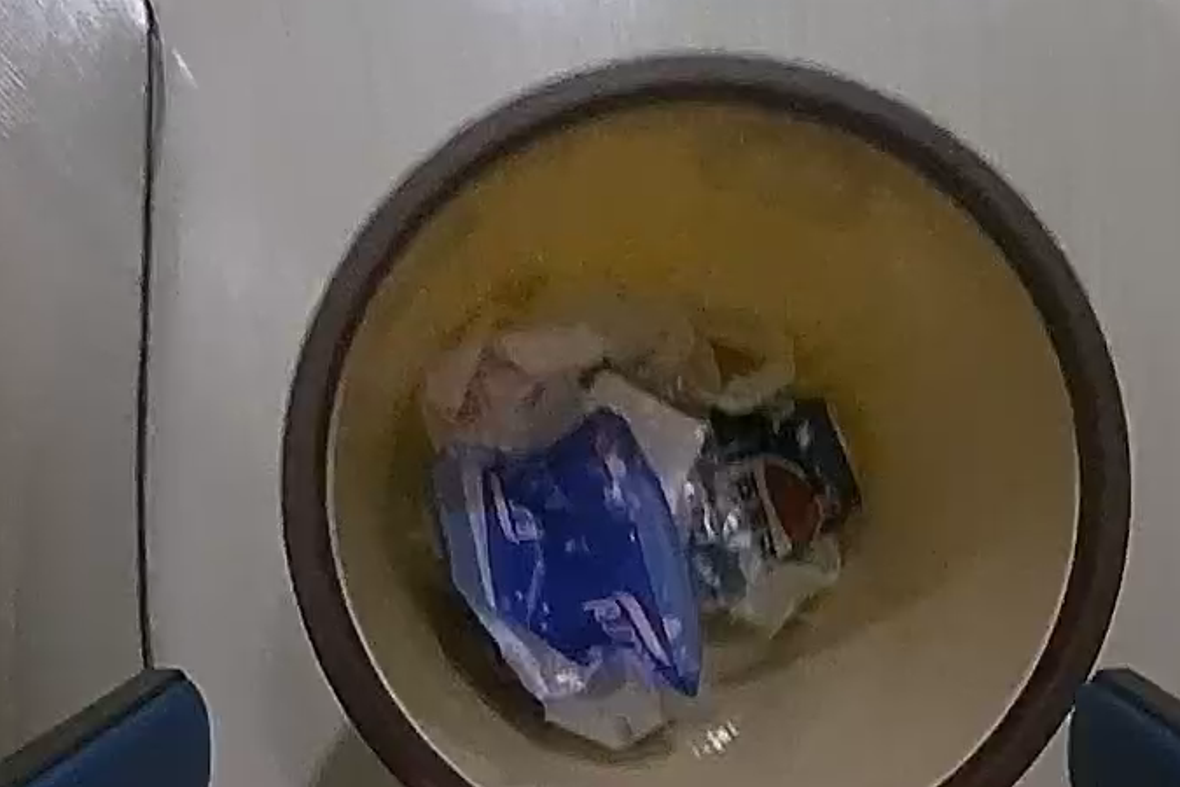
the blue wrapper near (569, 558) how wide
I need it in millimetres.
roughly 82 millimeters
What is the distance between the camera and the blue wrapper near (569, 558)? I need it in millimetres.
That's 488 millimeters.
